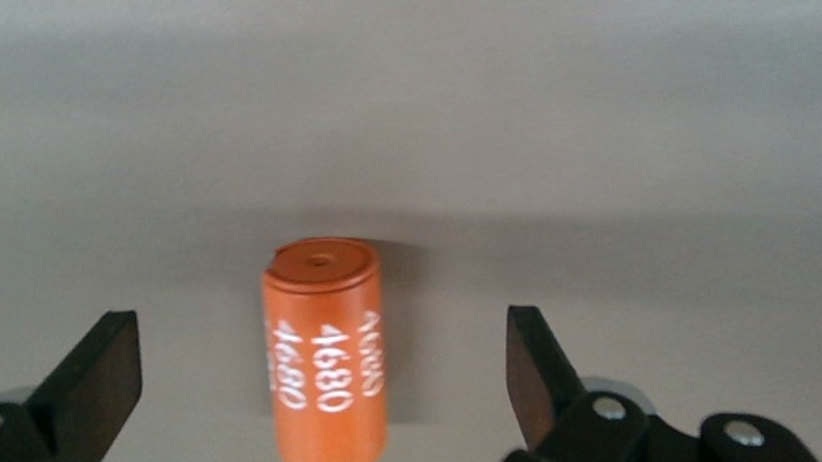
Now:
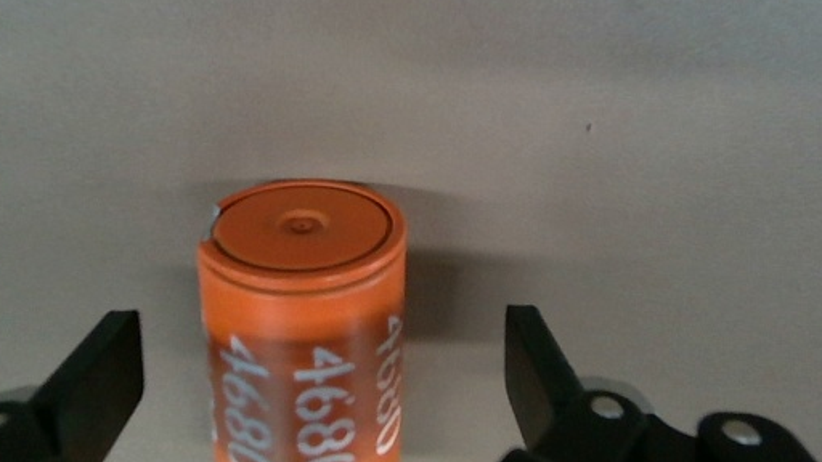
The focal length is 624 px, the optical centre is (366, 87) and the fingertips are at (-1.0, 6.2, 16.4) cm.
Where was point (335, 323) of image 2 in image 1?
[335, 311]
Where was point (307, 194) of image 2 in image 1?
[324, 246]
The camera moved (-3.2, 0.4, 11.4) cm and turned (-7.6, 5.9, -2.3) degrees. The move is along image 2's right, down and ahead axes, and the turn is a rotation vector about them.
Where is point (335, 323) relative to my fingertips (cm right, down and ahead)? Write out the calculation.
Same point in image 1: (335, 311)
Lens distortion: small
With the camera's turn undone = (335, 311) rotated by (7.6, -5.9, 2.3) degrees = (265, 221)
Disparity in y = 221 − 323 = -102 px
Pixels from centre = 221 − 87 = 134 px
Depth = (focal length × move down − pixels from centre × move ahead) / disparity = (624 × 0.4 − 134 × 11.4) / (-102) = (249.6 − 1527.6) / (-102) = -1278 / (-102) = 12.5 cm
Right of the camera = (x − centre x) × depth / focal length = (335 − 366) × 12.5 / 624 = -0.6 cm
Down from the camera = (y − centre y) × depth / focal length = (323 − 87) × 12.5 / 624 = 4.7 cm
From the fingertips = (right, down, depth) − fingertips = (-0.6, 4.7, 12.5) − (-1.0, 6.2, 16.4) = (0.4, -1.5, -3.9) cm
Between the fingers? maybe
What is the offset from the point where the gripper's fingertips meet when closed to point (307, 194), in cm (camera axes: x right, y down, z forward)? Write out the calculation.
Same point in image 1: (324, 246)
Lens distortion: small
With the camera's turn undone = (324, 246) rotated by (7.6, -5.9, 2.3) degrees = (256, 159)
Disparity in x = 256 − 307 = -51 px
Pixels from centre = 256 − 366 = -110 px
Depth = (focal length × move right − pixels from centre × move ahead) / disparity = (624 × (-3.2) − (-110) × 11.4) / (-51) = (-1996.8 − (-1254)) / (-51) = -742.8 / (-51) = 14.6 cm
Right of the camera = (x − centre x) × depth / focal length = (307 − 366) × 14.6 / 624 = -1.4 cm
Down from the camera = (y − centre y) × depth / focal length = (194 − 87) × 14.6 / 624 = 2.5 cm
From the fingertips = (right, down, depth) − fingertips = (-1.4, 2.5, 14.6) − (-1.0, 6.2, 16.4) = (-0.4, -3.7, -1.8) cm
Between the fingers? no
